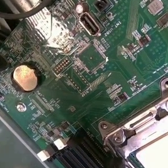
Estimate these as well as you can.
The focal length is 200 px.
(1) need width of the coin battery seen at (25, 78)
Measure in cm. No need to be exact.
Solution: approximately 2 cm
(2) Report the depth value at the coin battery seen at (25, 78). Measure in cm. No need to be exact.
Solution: approximately 15 cm
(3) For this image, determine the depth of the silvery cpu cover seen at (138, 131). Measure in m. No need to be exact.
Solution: approximately 0.15 m
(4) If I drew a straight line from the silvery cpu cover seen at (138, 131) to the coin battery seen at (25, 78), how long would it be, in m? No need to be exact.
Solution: approximately 0.09 m
